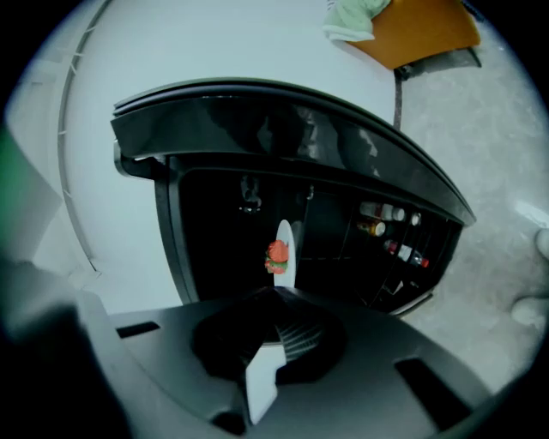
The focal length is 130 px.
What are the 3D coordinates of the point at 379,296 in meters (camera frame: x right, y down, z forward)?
(0.360, 0.267, 0.337)

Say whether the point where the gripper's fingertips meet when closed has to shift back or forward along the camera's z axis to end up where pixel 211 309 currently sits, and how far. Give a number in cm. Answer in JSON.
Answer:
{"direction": "back", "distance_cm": 4.9}

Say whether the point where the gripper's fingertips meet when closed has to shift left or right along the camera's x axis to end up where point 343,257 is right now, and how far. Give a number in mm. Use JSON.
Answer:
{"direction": "right", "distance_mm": 312}

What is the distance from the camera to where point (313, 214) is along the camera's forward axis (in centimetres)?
45.4

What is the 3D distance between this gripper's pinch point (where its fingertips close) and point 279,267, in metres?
0.109

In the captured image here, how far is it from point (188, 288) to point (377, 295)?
54.0 cm

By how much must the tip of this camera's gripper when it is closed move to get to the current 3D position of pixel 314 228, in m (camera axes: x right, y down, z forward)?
(0.152, -0.018, 0.364)

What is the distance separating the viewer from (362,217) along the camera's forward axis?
0.462 m

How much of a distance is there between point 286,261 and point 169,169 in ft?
0.667

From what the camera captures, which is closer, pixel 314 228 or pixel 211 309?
pixel 211 309

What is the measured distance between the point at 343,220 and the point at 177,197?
0.512m

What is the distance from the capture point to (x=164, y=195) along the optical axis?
0.114 metres

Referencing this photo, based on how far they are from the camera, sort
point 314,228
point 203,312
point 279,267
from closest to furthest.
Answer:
1. point 203,312
2. point 279,267
3. point 314,228

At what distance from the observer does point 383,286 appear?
0.364 metres

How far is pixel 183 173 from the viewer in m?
0.110

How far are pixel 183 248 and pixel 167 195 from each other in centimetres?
6.4

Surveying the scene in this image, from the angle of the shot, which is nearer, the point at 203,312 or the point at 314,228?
the point at 203,312

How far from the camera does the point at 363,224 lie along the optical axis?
44.7 cm

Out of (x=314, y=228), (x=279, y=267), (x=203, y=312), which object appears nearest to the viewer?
(x=203, y=312)

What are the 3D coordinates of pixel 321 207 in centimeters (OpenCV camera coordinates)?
(16.4, -4.0, 45.0)

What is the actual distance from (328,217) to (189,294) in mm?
464

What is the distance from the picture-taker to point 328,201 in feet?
1.463

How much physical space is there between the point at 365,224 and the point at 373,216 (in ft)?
0.149

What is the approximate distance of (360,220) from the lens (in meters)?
0.463

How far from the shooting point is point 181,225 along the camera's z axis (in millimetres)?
127

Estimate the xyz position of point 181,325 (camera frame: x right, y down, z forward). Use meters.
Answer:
(-0.041, 0.046, 0.039)
